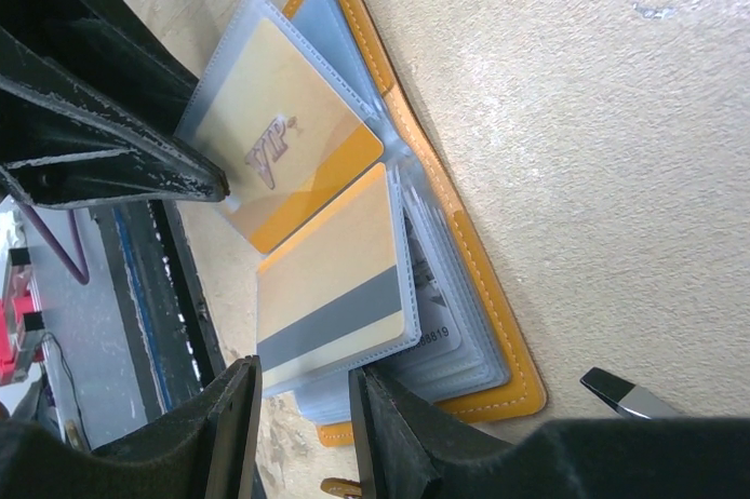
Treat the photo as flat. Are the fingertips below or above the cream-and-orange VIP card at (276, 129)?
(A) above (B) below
B
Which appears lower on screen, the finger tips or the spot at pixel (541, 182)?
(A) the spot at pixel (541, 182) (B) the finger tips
B
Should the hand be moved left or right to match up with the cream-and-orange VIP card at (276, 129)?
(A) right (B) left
B
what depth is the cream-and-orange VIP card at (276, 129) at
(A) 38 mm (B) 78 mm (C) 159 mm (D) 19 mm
C
